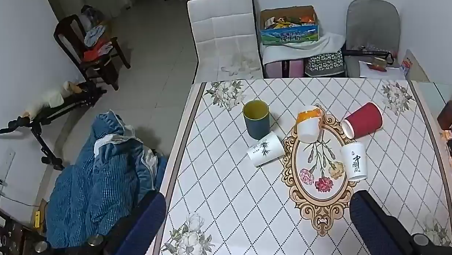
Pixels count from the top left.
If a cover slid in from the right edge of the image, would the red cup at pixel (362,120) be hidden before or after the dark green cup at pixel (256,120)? before
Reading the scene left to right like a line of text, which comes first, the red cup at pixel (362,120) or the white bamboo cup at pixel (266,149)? the white bamboo cup
